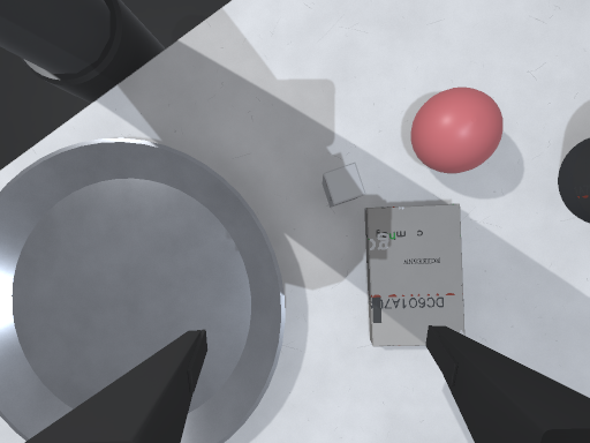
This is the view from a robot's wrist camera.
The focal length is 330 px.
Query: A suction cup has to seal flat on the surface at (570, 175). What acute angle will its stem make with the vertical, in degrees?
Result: 89
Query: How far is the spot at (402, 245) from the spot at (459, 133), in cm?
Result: 8.5
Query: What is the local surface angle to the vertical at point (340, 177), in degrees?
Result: 90
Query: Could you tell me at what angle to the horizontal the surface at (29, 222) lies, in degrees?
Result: 31
